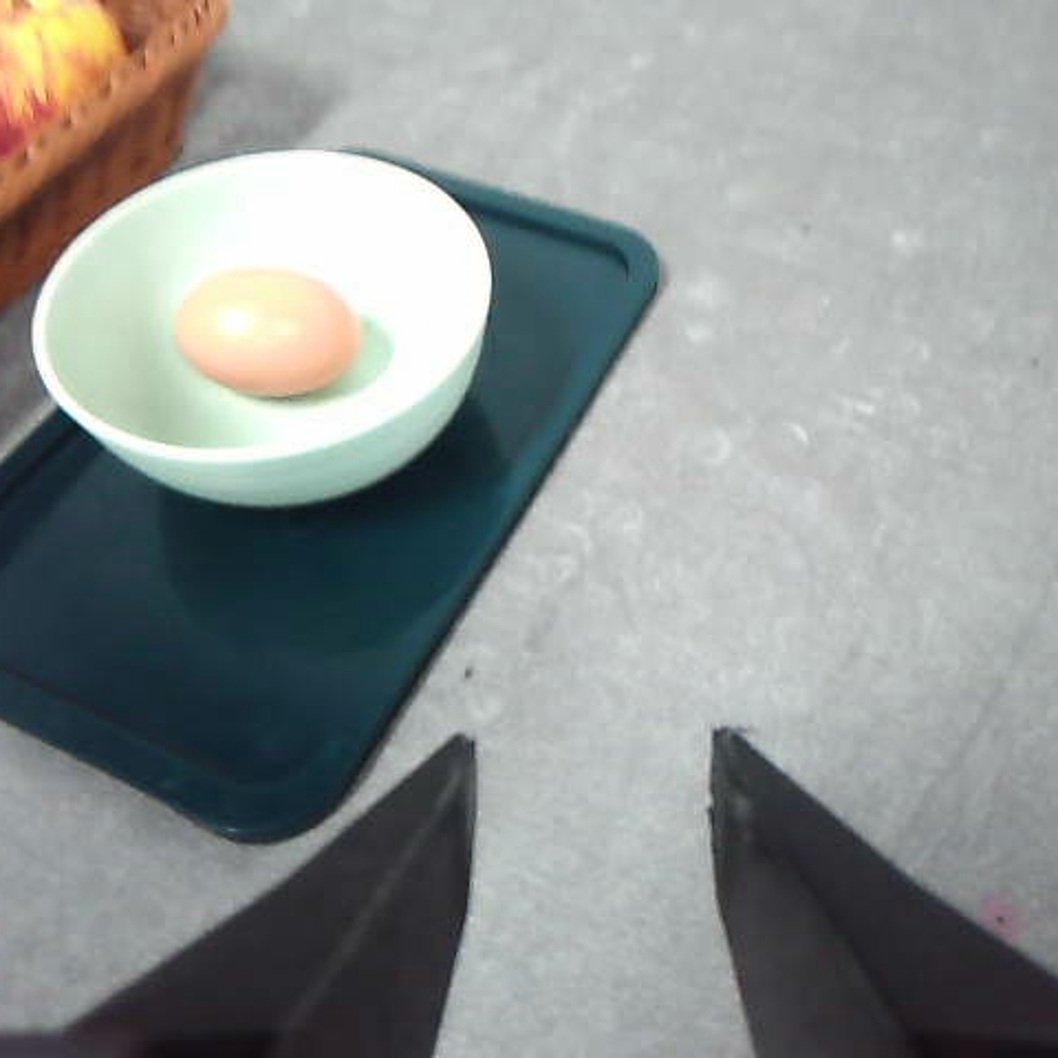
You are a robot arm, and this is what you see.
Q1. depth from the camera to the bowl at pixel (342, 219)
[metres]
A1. 0.34 metres

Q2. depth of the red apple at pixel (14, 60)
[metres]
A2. 0.36 metres

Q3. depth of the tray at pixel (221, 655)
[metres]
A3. 0.30 metres

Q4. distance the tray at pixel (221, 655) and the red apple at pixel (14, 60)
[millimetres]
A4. 237 millimetres

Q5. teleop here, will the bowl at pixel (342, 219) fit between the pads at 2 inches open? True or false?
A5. False

